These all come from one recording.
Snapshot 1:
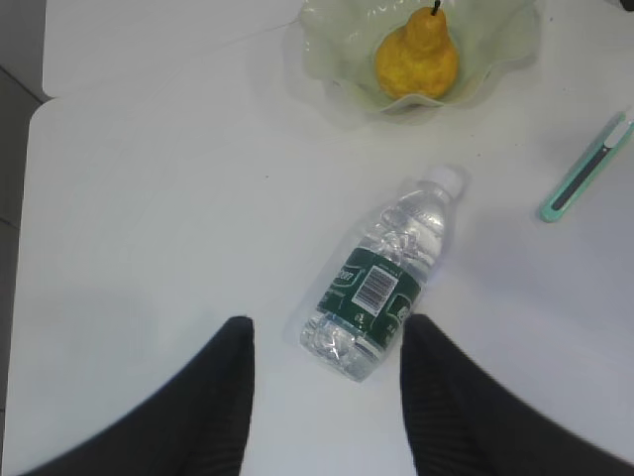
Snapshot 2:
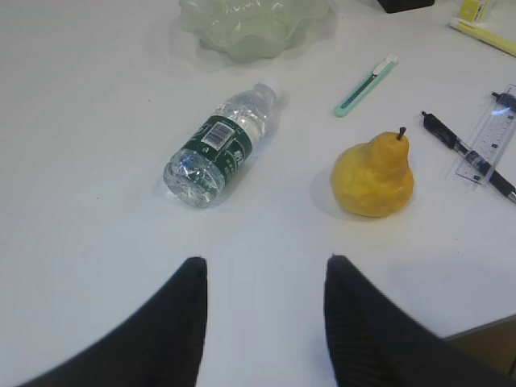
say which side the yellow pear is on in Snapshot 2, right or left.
Right.
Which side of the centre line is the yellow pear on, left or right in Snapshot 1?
Right.
